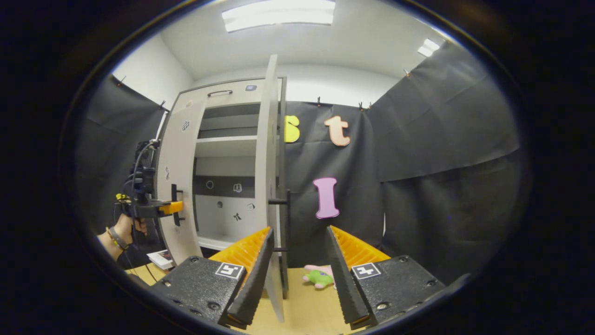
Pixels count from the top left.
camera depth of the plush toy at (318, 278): 0.506 m.
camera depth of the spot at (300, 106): 1.175 m.
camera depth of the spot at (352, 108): 1.189 m.
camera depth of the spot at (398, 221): 0.812 m.
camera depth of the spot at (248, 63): 1.485 m.
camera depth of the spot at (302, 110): 1.163 m.
